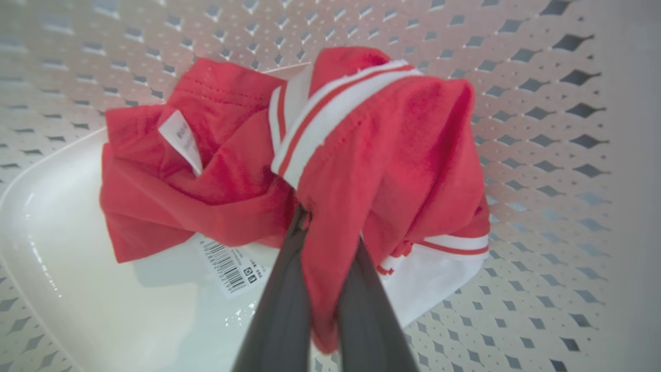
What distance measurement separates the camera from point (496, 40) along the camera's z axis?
9.1 cm

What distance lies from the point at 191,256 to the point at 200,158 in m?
0.071

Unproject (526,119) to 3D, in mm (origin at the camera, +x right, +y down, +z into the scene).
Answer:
(84, -25, 106)

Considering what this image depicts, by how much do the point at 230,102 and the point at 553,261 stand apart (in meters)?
0.182

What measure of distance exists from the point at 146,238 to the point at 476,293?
19.6cm

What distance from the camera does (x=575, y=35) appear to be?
0.075 metres

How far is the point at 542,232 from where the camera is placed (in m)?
0.121

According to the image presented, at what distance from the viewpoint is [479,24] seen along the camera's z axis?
3.52 inches

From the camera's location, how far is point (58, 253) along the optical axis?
13.7 cm

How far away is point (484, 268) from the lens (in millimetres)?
158

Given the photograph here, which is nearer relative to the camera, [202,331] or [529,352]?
[529,352]

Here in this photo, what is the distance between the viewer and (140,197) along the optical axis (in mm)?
120

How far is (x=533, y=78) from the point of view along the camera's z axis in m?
0.094

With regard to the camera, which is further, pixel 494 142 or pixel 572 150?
pixel 494 142

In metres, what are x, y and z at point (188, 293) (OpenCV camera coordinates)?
(-0.092, 0.076, 0.162)

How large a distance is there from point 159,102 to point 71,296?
0.419ft

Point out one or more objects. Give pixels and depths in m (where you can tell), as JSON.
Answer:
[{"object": "barcode tag", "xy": [230, 264], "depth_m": 0.164}, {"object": "red-and-white striped garment", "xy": [392, 144]}]
